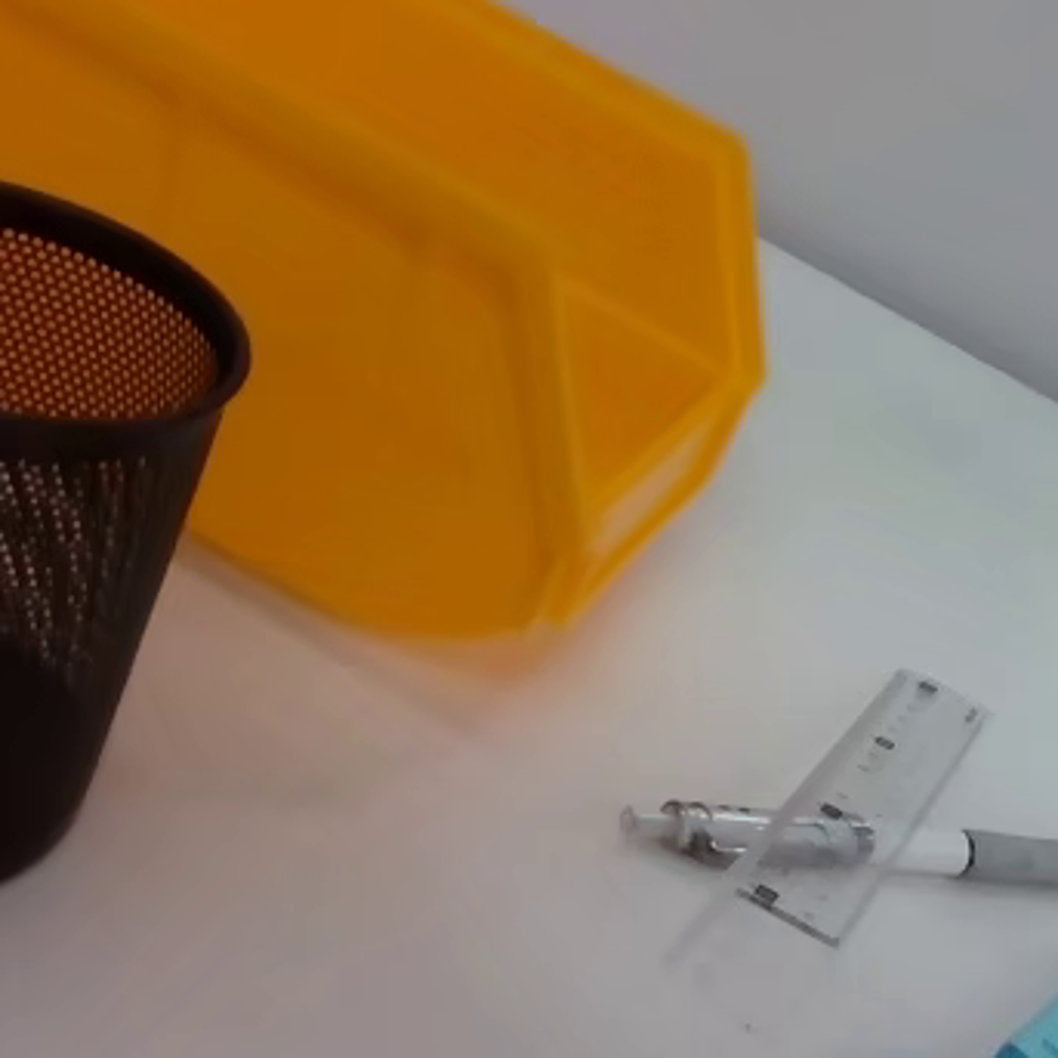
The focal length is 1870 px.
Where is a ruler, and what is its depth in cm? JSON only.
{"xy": [905, 744], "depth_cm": 51.1}
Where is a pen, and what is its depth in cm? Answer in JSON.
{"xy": [714, 834], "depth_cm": 43.2}
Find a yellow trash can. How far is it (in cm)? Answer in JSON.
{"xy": [479, 248], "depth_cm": 39.4}
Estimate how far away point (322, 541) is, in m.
0.44
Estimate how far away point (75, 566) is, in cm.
30.6
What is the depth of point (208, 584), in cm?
44.1
